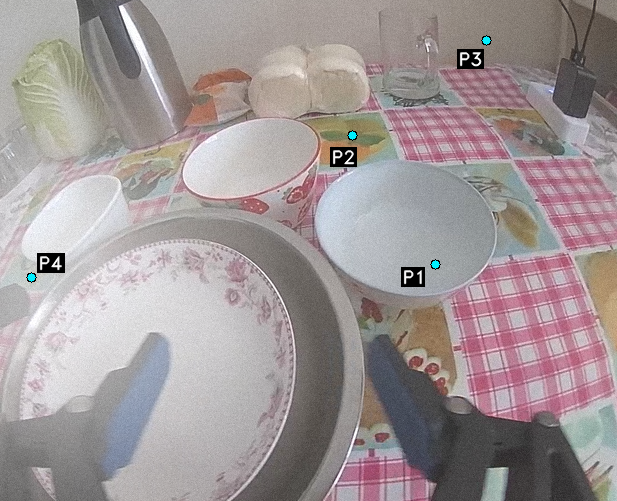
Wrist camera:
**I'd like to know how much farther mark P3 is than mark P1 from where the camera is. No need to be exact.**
27 cm

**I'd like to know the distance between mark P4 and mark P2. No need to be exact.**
40 cm

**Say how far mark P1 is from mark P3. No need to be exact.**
55 cm

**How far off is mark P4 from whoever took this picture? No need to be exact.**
29 cm

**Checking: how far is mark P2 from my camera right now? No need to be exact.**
35 cm

